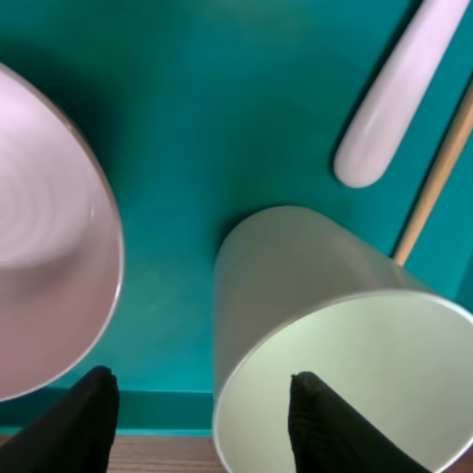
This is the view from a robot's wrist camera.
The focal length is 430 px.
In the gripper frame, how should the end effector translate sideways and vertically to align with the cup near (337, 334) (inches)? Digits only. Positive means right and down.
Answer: [2.2, 1.6]
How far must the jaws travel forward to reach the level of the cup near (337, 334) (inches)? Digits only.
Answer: 2.7
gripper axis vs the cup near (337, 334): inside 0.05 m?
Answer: no
